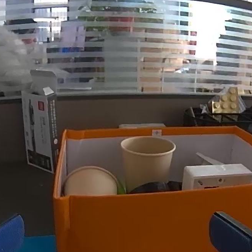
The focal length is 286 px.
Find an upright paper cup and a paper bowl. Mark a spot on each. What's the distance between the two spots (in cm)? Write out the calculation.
Upright paper cup: at (147, 162), depth ≈ 35.9 cm
Paper bowl: at (90, 182), depth ≈ 34.0 cm
Difference in the image plane ≈ 7.4 cm
Depth difference = 35.9 - 34.0 = 1.9 cm
Total distance = √(difference in the image plane² + depth difference²) = √(7.4² + 1.9²) = 7.6 cm
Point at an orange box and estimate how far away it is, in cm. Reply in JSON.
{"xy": [177, 225], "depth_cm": 26.1}
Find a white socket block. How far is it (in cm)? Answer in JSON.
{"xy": [218, 175], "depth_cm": 31.6}
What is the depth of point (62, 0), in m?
0.474
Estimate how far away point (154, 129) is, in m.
0.432
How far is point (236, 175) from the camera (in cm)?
31.7
